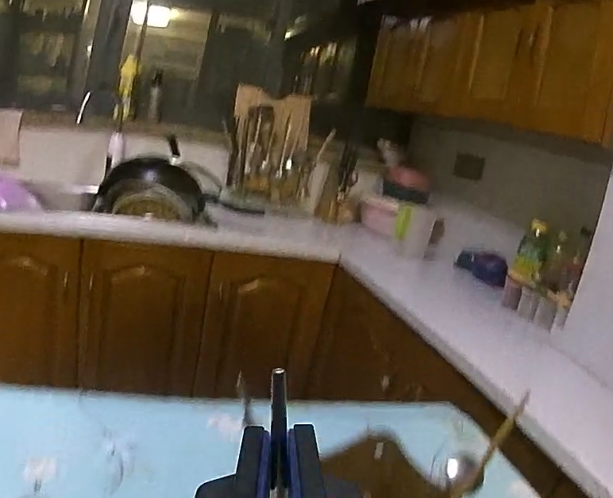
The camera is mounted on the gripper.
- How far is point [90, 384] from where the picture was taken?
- 128.2 centimetres
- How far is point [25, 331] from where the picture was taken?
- 117.7 centimetres
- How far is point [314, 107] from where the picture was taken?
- 199.2 centimetres
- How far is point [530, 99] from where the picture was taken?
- 110.1 centimetres
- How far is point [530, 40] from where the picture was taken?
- 109.9 centimetres
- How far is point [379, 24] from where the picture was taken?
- 196.4 centimetres
